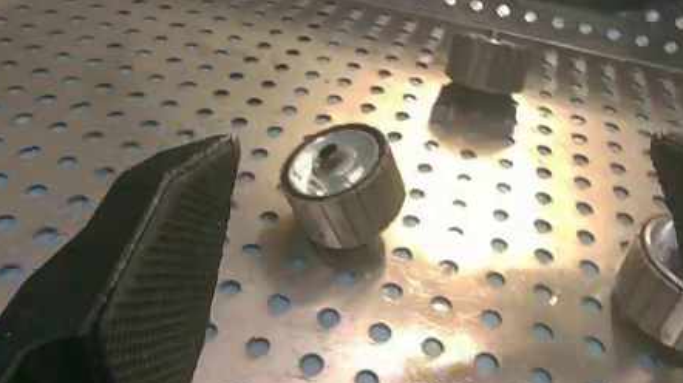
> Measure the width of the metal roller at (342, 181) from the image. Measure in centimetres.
3.4 cm
